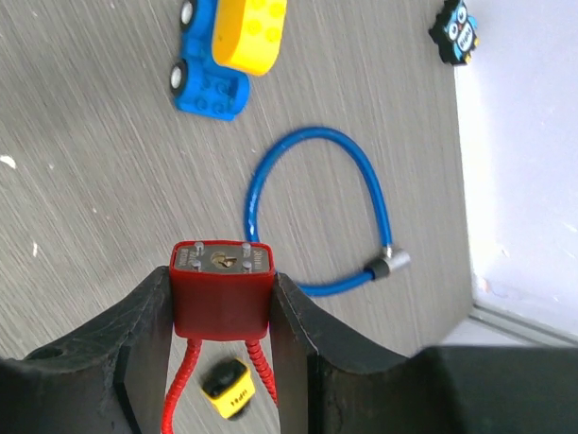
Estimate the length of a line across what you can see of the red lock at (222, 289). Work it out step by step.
Actual size ≈ 3.4 cm
Edge pixels: (222, 240), (222, 340)
Size in pixels = 340 − 240 = 100 px
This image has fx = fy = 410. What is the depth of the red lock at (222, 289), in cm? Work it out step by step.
Distance from the camera = focal length × actual size / size in pixels = 410 × 3.4 / 100 = 13.9 cm
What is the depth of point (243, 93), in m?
0.325
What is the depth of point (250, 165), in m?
0.382
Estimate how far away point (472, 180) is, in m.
0.590
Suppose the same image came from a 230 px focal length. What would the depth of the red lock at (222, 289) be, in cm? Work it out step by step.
Distance from the camera = focal length × actual size / size in pixels = 230 × 3.4 / 100 = 7.8 cm
